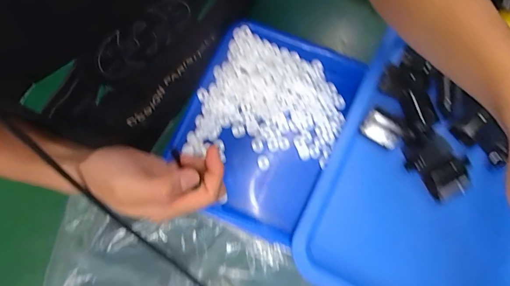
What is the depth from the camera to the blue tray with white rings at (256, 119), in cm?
42.9
